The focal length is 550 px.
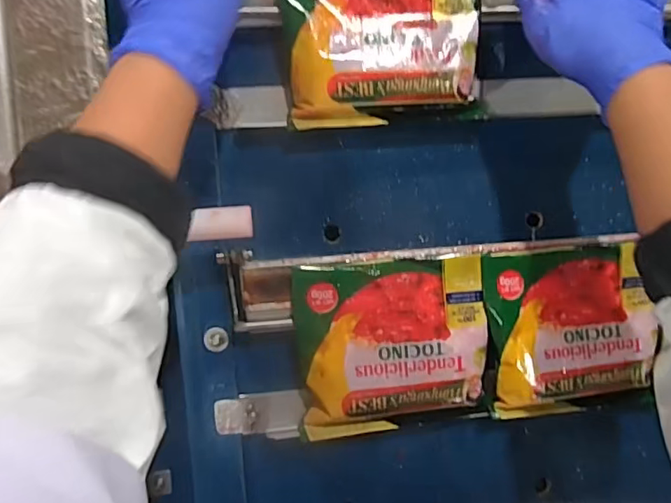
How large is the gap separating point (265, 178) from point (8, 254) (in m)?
0.211

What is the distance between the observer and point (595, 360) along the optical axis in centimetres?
41.8

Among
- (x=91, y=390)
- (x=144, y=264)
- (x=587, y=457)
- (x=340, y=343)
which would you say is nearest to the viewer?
(x=91, y=390)

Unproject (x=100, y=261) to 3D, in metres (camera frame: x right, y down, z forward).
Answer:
(-0.104, 0.005, 0.249)

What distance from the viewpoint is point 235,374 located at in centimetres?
42.3

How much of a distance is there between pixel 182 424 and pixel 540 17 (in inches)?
15.54

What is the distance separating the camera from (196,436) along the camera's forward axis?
429 mm

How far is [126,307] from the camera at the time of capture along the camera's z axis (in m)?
0.256

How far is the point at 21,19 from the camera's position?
0.382m

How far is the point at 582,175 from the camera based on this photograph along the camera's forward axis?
0.446 meters

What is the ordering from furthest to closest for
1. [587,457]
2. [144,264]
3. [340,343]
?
[587,457], [340,343], [144,264]

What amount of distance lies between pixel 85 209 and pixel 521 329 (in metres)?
0.309

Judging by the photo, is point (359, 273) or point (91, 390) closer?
point (91, 390)

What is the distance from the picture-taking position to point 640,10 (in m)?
0.358

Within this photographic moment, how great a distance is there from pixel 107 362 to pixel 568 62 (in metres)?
0.319

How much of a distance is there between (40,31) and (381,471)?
402 millimetres

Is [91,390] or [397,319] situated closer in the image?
[91,390]

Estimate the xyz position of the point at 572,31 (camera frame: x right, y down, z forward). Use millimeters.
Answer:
(152, -141, 344)

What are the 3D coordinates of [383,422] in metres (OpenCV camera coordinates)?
(0.037, 0.130, 0.412)

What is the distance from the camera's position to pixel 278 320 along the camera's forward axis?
16.11 inches

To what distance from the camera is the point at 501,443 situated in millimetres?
439

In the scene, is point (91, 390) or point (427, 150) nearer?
point (91, 390)

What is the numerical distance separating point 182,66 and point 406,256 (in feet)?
0.670
